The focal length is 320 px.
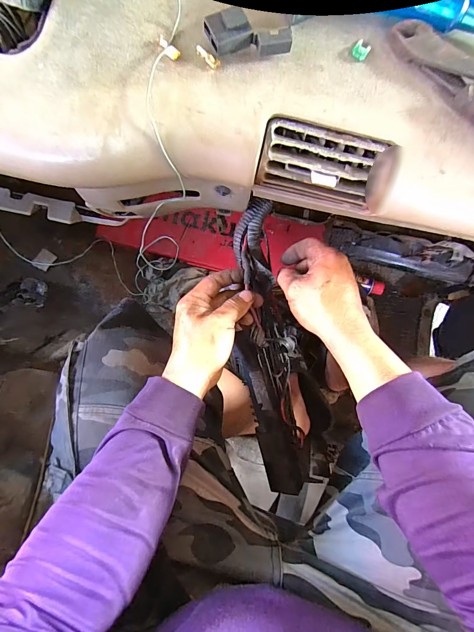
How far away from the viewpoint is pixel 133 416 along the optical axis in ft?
1.022

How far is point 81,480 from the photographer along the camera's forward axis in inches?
11.84

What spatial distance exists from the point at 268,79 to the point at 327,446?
0.641m

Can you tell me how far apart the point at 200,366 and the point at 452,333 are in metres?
0.845

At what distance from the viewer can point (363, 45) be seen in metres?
0.246

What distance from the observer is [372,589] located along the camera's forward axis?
31.5 cm

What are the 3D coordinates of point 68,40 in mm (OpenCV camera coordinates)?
(-122, -201, 234)

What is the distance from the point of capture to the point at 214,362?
1.101ft

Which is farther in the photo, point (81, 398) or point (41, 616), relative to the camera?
point (81, 398)

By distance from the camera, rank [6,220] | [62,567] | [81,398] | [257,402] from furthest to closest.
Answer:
[6,220], [257,402], [81,398], [62,567]

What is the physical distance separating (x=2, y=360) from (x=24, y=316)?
149mm

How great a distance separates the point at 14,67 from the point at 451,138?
32.6cm

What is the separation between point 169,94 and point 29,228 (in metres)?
0.651

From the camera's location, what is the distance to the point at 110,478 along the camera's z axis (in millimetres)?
294

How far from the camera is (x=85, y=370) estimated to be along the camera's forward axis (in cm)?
37.8

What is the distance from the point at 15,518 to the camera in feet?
1.293

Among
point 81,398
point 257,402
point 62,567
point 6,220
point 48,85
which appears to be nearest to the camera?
point 48,85

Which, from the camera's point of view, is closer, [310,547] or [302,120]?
[302,120]

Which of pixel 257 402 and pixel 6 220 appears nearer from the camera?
pixel 257 402

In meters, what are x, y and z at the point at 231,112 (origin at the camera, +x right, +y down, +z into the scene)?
(-0.004, -0.151, 0.239)

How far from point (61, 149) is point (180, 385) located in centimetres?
22.4

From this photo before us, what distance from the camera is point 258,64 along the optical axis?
0.243 metres

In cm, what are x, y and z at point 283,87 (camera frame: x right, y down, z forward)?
(3.5, -17.2, 24.1)
